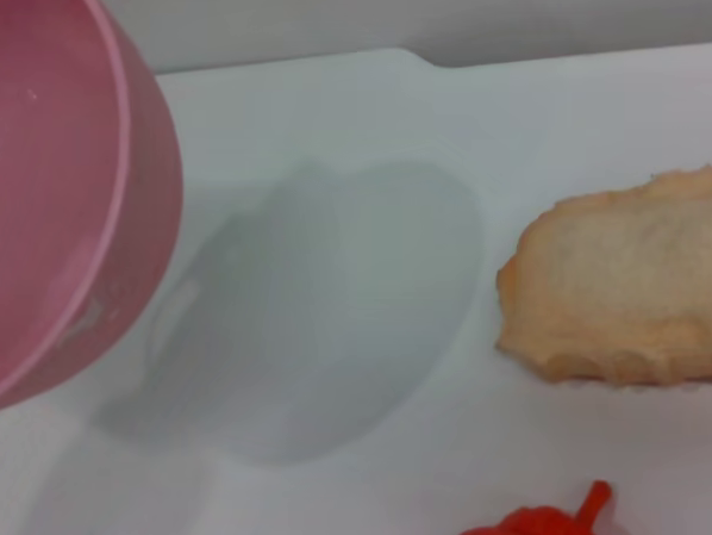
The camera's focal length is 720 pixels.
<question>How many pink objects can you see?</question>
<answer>One</answer>
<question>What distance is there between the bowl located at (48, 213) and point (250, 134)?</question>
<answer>Just about 206 millimetres.</answer>
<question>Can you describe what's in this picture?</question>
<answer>Part of a pink bowl, a tan pastry-like item with crimped edges and part of a bright red object are on a white surface, with a grey shadow between them.</answer>
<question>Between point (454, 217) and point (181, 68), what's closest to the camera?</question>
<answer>Point (454, 217), by the look of it.</answer>
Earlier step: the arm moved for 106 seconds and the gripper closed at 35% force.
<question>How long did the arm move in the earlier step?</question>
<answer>106 seconds</answer>
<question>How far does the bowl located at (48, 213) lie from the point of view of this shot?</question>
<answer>About 259 millimetres from the camera.</answer>
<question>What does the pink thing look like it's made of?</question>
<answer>Smooth plastic, it seems</answer>
